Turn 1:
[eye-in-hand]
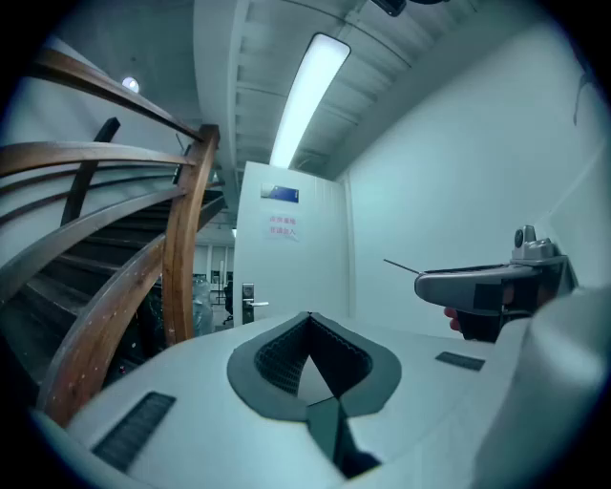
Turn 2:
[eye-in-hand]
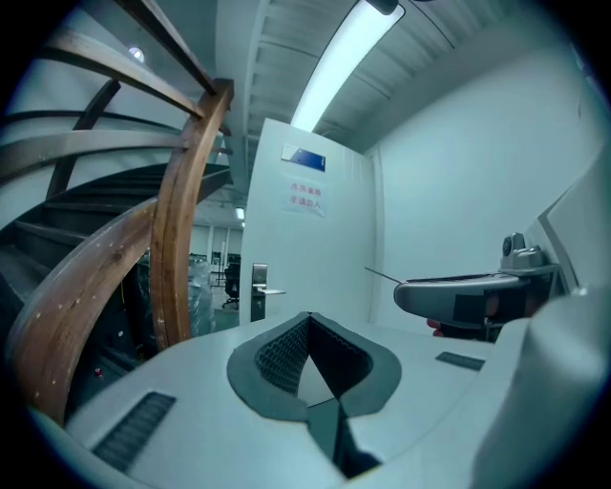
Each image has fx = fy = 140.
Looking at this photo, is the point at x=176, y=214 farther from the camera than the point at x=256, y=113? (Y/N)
N
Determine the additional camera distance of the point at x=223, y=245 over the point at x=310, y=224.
308.2 centimeters more distance.
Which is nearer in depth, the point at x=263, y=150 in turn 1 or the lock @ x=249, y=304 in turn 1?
The lock @ x=249, y=304 in turn 1 is closest.
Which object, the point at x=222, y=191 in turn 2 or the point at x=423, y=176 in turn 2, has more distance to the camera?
The point at x=222, y=191 in turn 2 is the farther one.
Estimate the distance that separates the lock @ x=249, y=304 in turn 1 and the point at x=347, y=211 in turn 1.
~103.8 centimeters
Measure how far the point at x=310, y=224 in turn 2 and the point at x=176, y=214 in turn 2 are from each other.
Around 66.8 centimeters.
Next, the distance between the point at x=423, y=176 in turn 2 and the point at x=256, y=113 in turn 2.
Estimated: 156.0 centimeters.
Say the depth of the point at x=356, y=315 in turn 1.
It's about 102.0 centimeters away.
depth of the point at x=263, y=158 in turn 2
About 68.5 centimeters from the camera.
